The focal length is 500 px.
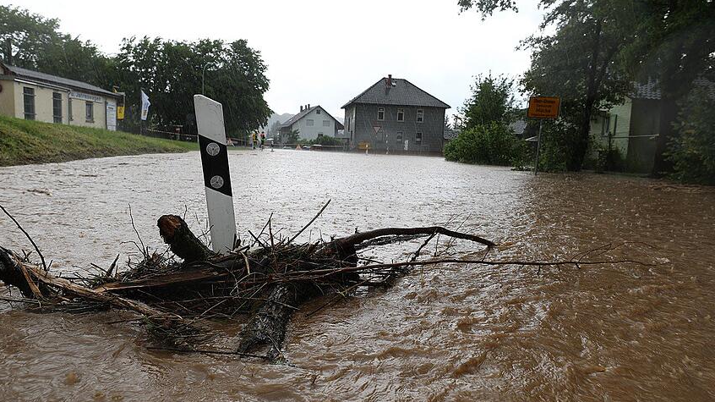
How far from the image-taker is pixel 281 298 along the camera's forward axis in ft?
7.73

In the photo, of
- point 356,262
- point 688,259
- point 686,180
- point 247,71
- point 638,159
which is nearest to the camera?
point 356,262

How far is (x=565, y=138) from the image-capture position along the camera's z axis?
22.3 m

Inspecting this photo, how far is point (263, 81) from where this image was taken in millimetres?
57383

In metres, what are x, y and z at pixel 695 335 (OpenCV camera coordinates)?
(1.54, 0.61, 2.30)

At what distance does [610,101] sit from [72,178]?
20576mm

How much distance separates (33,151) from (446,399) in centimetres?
1391

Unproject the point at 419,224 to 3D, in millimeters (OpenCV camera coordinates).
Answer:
(632, 242, 5083)

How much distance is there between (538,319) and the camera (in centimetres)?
244

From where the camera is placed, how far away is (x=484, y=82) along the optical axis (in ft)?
157

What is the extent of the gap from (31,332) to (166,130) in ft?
179

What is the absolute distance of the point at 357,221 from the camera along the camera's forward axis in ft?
16.8

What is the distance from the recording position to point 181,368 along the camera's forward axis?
182 centimetres

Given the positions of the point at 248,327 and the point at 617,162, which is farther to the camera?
the point at 617,162

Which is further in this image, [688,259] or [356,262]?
[688,259]

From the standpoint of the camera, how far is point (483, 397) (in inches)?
67.0

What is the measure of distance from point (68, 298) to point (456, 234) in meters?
2.32

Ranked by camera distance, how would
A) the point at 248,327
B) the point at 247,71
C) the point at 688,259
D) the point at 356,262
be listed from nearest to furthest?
the point at 248,327 < the point at 356,262 < the point at 688,259 < the point at 247,71

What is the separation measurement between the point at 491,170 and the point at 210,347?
19.9 metres

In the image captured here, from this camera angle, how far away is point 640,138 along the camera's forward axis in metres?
23.3

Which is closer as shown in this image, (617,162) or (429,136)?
(617,162)

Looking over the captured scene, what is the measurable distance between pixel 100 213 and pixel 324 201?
2.80 meters

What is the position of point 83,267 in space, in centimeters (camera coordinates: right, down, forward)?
(-175, 42, 312)
